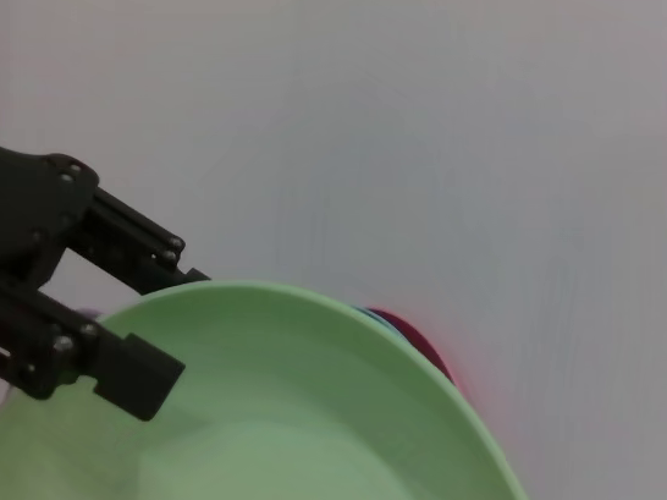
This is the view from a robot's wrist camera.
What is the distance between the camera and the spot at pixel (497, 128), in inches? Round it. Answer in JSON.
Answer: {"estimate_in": 19}
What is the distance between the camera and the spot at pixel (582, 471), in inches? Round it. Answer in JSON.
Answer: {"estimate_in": 17}
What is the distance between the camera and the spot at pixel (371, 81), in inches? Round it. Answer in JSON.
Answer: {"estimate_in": 21}
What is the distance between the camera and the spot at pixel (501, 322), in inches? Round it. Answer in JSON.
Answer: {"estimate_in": 18}
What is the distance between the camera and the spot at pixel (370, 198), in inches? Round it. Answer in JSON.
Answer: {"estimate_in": 21}
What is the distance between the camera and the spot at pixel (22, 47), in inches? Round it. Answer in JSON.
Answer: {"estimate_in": 26}
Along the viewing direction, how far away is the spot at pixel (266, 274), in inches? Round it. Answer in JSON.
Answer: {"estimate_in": 22}
